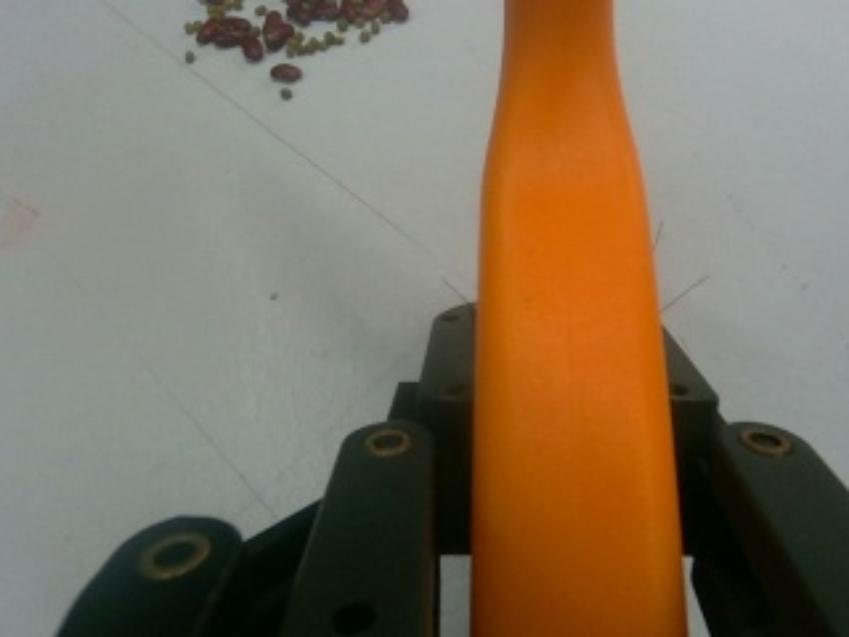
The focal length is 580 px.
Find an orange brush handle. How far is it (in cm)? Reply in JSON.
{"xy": [574, 524], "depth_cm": 6.4}
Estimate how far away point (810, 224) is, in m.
0.200
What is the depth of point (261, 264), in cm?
20.5
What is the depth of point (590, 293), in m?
0.076
